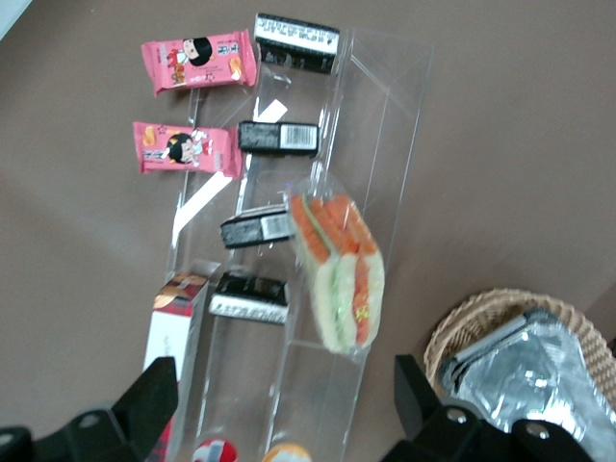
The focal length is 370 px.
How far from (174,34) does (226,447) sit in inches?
19.59

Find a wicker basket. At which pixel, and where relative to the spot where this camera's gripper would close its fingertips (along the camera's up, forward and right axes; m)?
(463, 332), offset (-0.078, 0.324, 0.206)

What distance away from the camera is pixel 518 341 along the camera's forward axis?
0.445 meters

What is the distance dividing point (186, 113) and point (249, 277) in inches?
9.11

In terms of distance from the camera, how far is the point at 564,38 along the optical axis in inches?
18.22

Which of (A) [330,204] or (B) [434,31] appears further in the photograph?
(B) [434,31]

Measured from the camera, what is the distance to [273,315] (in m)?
0.358

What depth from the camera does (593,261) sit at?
0.502 meters

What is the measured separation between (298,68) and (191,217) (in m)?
0.236

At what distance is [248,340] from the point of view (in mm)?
504

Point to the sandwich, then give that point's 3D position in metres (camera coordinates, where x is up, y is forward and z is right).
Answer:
(340, 271), at (-0.026, 0.242, 0.018)

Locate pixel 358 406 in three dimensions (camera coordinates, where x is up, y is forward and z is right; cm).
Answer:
(-24.8, 52.3, 6.6)

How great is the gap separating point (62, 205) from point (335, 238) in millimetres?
410

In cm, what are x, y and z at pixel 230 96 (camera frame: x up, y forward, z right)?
(16.9, 46.4, -10.3)

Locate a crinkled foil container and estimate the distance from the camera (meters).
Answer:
(534, 374), 0.464 meters

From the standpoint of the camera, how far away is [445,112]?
1.549ft

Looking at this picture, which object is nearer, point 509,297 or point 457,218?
point 509,297

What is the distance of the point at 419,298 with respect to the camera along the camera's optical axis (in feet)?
1.654

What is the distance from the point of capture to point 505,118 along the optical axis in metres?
0.474

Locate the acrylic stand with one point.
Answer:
[385,125]

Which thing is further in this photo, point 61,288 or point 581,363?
point 61,288
